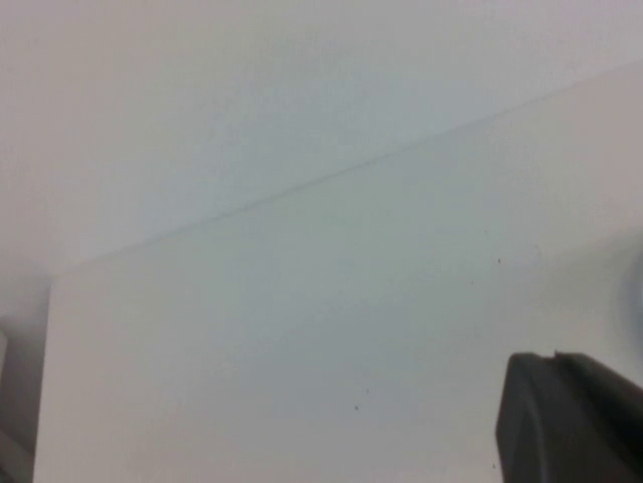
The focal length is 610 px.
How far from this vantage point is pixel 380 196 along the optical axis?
1.846 ft

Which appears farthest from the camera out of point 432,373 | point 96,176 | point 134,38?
point 96,176

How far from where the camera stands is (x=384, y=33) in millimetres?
531

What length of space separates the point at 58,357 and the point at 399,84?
0.38 metres

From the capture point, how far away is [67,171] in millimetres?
533

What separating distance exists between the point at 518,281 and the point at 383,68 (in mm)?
228

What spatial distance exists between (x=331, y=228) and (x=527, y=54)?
0.25m

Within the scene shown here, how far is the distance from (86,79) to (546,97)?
0.42 m

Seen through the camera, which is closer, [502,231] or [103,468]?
[103,468]

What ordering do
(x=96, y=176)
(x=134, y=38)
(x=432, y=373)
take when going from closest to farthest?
(x=432, y=373) → (x=134, y=38) → (x=96, y=176)

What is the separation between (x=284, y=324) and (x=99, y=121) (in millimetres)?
230

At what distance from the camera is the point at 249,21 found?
49.5 cm

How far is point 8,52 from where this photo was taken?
463mm

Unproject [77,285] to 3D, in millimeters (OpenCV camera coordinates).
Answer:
(-233, 36, 583)

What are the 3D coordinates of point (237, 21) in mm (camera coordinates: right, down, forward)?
(-69, -181, 493)

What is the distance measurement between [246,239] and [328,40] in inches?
7.49

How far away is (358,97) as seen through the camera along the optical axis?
0.56 metres

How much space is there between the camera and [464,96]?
58.9cm

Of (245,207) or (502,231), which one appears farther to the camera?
(245,207)

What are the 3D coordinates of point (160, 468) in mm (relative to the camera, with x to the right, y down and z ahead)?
(-110, 149, 416)

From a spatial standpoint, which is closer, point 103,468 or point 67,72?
point 103,468

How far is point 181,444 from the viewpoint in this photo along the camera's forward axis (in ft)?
1.40

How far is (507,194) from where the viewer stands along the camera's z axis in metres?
0.52
